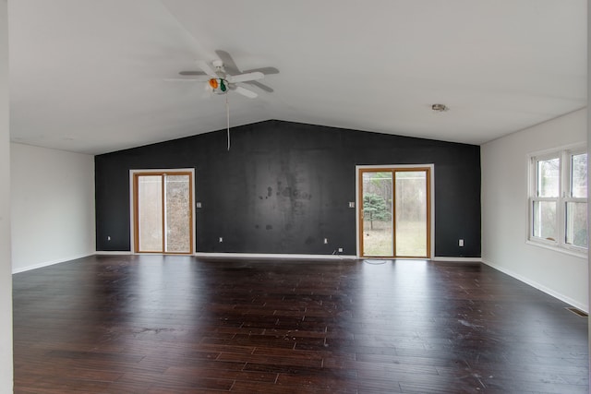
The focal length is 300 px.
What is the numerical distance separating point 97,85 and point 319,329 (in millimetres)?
3821

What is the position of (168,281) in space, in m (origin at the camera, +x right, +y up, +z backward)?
(-2.00, -1.34, -4.73)

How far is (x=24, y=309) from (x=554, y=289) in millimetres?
6599

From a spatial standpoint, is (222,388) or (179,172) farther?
(179,172)

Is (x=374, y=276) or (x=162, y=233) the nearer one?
(x=374, y=276)

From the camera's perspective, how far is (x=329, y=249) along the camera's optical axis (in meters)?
6.47

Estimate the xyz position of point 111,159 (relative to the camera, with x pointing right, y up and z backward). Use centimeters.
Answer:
(-439, 90, -714)

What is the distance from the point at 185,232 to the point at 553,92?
22.2 ft

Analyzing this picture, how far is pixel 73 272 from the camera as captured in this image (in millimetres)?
5352

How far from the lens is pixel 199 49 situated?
315cm

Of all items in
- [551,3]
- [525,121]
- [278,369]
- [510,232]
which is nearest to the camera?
[551,3]

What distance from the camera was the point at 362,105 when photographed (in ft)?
15.0

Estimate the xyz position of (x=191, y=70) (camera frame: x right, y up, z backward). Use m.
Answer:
(-1.27, 1.55, -3.67)

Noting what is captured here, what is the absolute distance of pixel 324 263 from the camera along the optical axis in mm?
5984

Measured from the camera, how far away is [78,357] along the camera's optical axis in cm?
254

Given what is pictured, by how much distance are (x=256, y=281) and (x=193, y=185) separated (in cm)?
321

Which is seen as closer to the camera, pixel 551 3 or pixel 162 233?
pixel 551 3

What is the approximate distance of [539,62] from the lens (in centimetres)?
251

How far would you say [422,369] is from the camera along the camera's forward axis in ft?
7.61

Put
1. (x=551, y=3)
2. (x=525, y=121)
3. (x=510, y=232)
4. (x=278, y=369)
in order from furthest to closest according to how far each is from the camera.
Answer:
(x=510, y=232) > (x=525, y=121) > (x=278, y=369) > (x=551, y=3)

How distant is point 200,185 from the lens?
689 centimetres

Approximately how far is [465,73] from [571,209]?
93.6 inches

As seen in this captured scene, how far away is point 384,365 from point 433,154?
4.89 m
